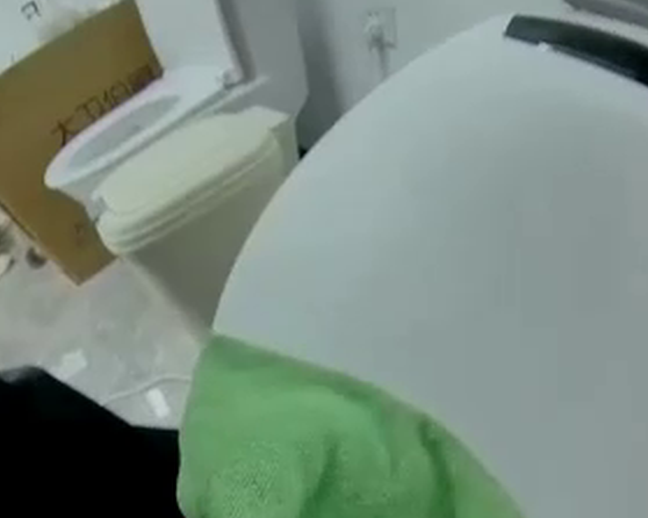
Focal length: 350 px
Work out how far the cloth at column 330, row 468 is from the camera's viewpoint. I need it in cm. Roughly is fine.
10 centimetres.
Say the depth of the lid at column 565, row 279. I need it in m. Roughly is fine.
0.17 metres.
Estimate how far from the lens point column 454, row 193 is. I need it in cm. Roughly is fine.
23 centimetres.
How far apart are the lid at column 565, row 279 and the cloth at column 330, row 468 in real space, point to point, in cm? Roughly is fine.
15 centimetres.
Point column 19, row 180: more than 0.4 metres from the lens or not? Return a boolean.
True
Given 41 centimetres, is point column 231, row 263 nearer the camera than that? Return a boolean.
False
